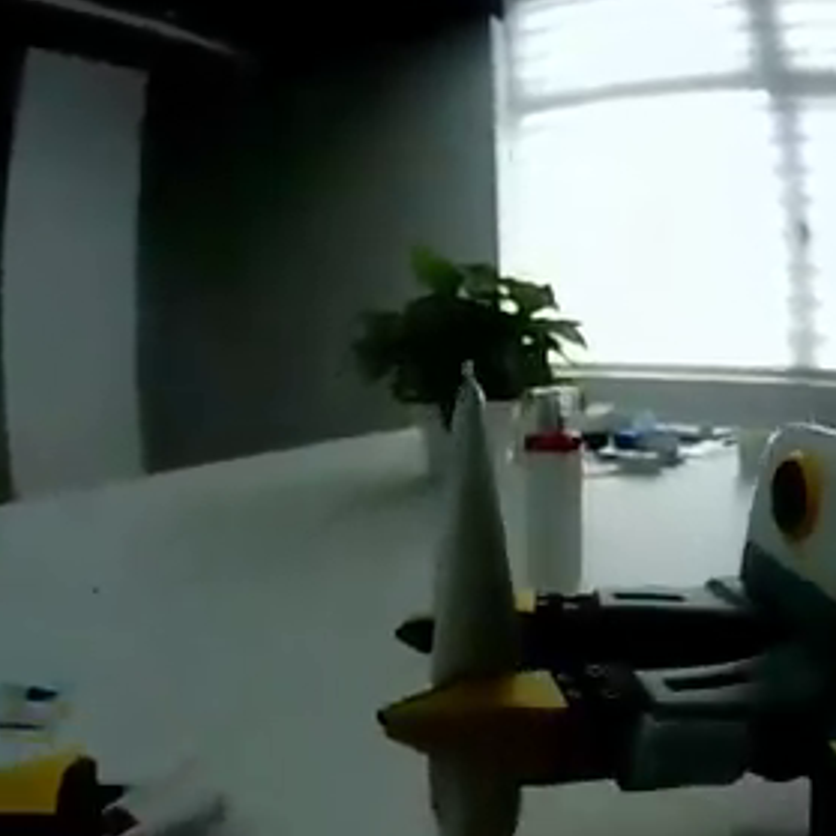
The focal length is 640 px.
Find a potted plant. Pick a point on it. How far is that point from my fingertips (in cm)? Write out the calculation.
Where the fingertips would meet: at (434, 719), depth ≈ 12.4 cm
Potted plant: at (471, 316), depth ≈ 92.0 cm
Forward = object depth − fingertip depth = 92.0 − 12.4 = 79.6 cm
Right of the fingertips ≈ 4.0 cm
Down from the fingertips ≈ -28.4 cm
Straight-line distance = √(forward² + right² + down²) = √(79.6² + 4.0² + (-28.4)²) = 84.6 cm
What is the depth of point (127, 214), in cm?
260.0
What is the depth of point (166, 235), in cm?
340.5
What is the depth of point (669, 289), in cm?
217.9
